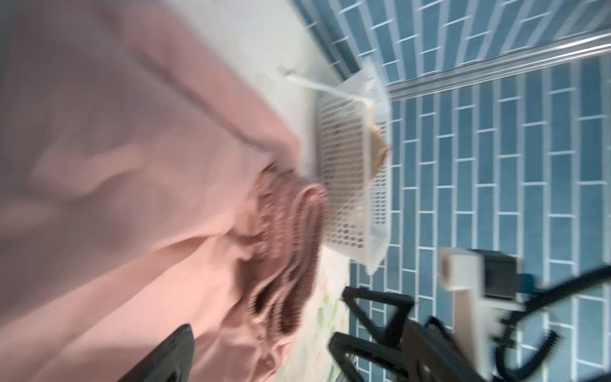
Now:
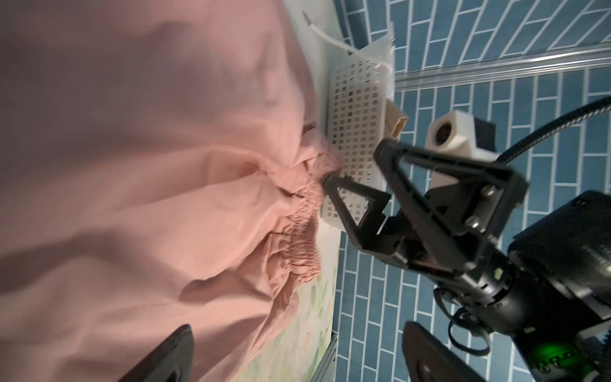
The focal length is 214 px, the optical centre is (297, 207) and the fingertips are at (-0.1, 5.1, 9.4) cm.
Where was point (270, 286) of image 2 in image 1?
[253, 336]
